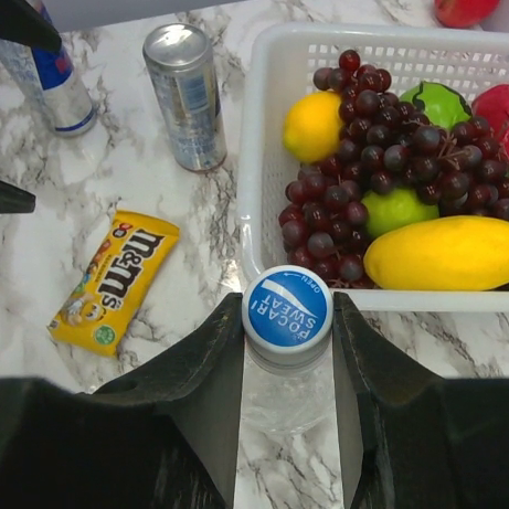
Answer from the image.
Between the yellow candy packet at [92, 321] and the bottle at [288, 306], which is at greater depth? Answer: Looks like the yellow candy packet.
